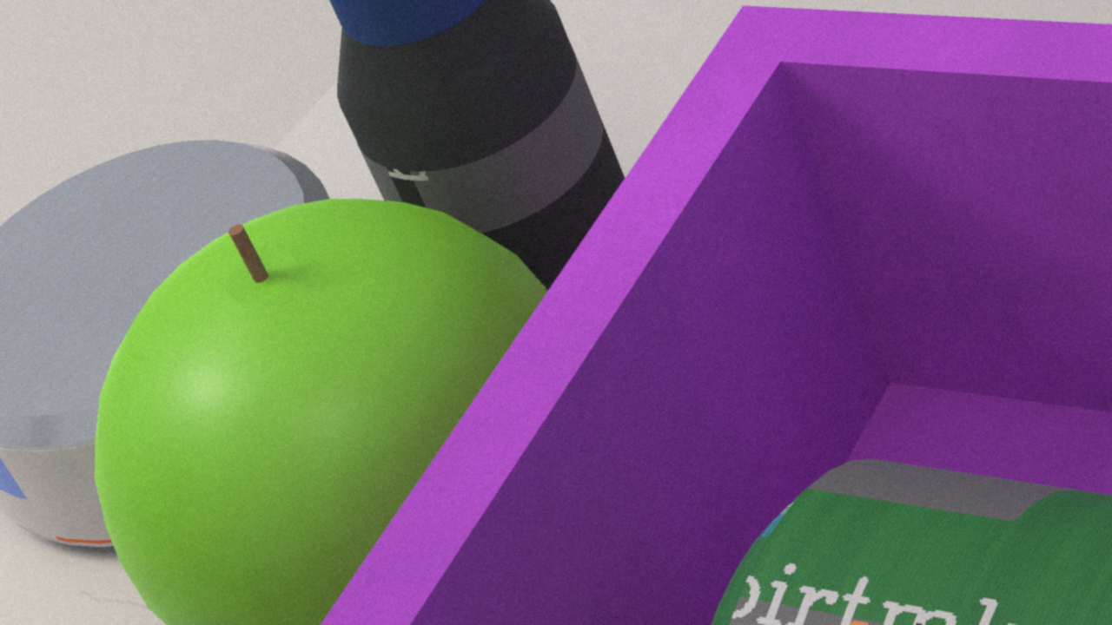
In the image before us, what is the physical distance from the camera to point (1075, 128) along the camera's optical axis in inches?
16.28

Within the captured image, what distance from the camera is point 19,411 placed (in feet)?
1.64

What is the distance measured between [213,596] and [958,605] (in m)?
0.14

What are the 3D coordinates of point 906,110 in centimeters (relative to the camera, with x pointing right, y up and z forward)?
(5.5, 3.2, 42.8)

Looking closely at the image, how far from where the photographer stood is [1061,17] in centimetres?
54.4

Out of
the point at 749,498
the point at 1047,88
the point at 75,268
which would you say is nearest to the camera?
the point at 1047,88

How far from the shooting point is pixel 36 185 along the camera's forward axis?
627mm

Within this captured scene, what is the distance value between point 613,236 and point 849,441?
0.246 ft

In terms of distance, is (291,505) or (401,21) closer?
(291,505)

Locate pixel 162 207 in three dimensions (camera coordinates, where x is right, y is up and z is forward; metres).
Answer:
(-0.076, 0.020, 0.534)

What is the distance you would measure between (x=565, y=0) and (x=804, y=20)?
173 millimetres

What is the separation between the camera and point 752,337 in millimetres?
436

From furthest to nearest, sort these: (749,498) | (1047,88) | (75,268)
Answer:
(75,268) → (749,498) → (1047,88)

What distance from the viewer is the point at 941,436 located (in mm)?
465

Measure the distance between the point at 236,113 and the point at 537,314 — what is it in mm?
231

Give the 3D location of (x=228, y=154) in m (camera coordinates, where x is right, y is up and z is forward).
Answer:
(-0.065, 0.031, 0.541)

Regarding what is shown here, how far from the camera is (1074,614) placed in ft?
1.08

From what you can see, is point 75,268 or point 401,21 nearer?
point 401,21

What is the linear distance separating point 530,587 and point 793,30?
0.347ft

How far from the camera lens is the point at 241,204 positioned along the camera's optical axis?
0.53 metres

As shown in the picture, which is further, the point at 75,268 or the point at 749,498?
the point at 75,268

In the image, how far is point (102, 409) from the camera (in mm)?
444

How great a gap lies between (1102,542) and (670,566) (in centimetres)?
9.8
